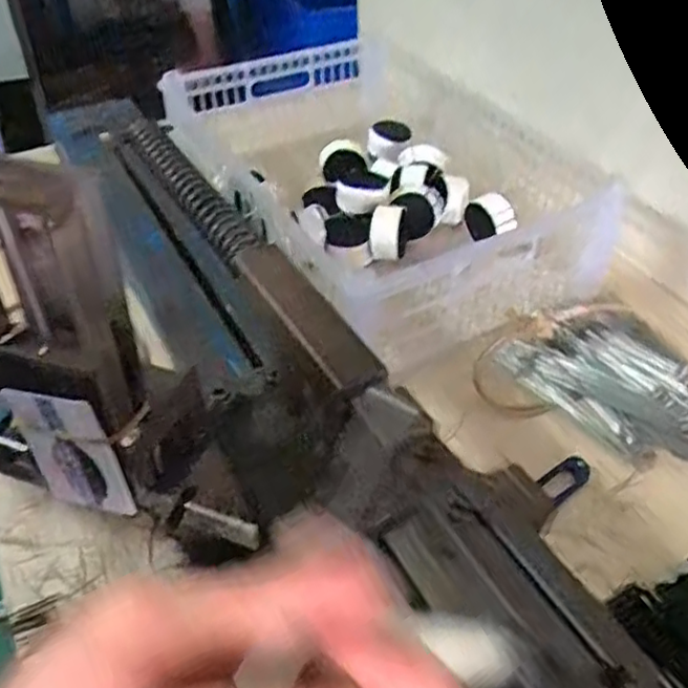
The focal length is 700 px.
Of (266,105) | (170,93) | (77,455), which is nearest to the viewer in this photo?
(77,455)

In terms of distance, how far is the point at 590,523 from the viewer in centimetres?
47.8

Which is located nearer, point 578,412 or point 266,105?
point 578,412

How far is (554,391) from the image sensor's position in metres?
0.55

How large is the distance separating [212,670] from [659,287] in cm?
57.0

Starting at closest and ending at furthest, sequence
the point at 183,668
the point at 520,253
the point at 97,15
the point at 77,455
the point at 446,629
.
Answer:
1. the point at 183,668
2. the point at 446,629
3. the point at 77,455
4. the point at 520,253
5. the point at 97,15

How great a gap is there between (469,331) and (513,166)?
0.19 metres

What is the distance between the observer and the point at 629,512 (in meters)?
0.48

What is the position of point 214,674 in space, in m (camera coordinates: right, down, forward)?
(-0.030, 0.077, 0.163)

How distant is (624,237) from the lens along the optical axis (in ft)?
2.01

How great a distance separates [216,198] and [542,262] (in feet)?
1.00

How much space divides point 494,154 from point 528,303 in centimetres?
17.4

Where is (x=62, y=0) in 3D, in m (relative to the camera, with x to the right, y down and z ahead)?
(-0.621, -0.757, 1.551)

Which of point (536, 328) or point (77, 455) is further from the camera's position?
point (536, 328)

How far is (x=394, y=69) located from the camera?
80.2cm

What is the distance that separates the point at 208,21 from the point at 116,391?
180.2 centimetres

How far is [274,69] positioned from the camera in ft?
2.38

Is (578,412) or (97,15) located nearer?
(578,412)

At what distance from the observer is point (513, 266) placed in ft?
1.85

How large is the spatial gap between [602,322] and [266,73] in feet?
1.37

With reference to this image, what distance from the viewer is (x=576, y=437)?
0.52 metres

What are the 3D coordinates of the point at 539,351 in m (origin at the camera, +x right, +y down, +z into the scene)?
(0.155, 0.006, 0.557)

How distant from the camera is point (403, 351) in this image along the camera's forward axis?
1.775 ft
